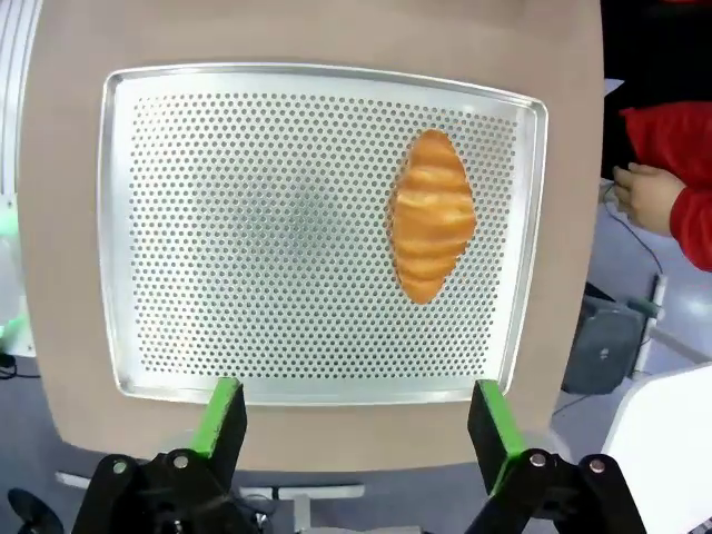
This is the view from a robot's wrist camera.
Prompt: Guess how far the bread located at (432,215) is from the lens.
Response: Roughly 30.7cm from the viewpoint.

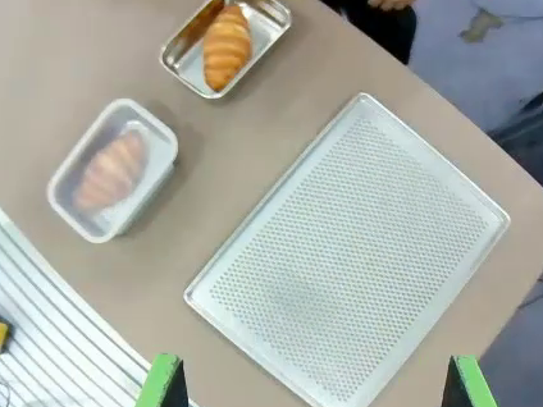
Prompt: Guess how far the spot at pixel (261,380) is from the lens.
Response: Roughly 63.7cm from the viewpoint.

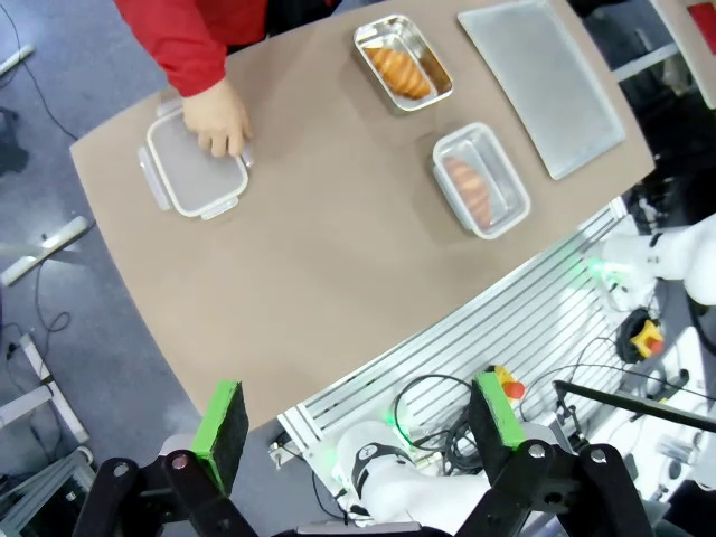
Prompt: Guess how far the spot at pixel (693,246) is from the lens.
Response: Roughly 64.0cm from the viewpoint.

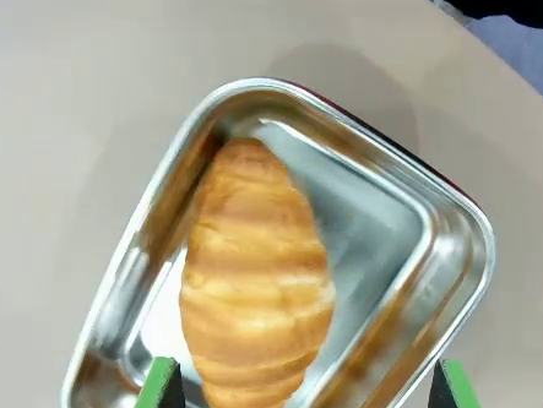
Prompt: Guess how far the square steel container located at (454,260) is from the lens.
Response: Roughly 17.6cm from the viewpoint.

